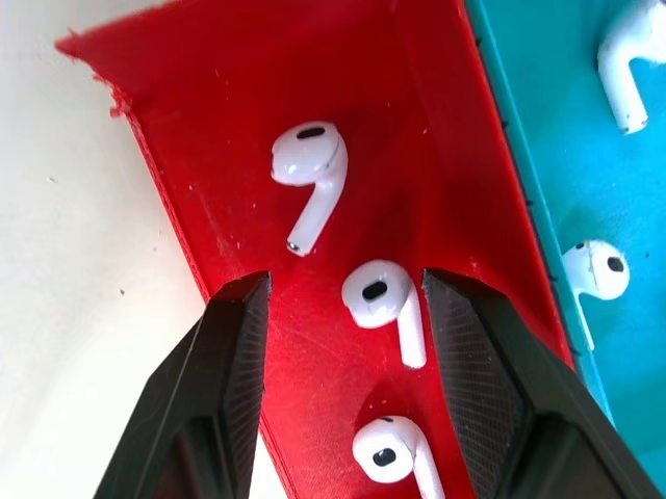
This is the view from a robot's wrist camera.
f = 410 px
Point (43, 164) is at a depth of 11.2 cm.
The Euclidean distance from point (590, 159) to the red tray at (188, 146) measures 11.2 cm.
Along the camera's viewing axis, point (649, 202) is 11.8 cm out.
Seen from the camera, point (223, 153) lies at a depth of 11.1 cm.
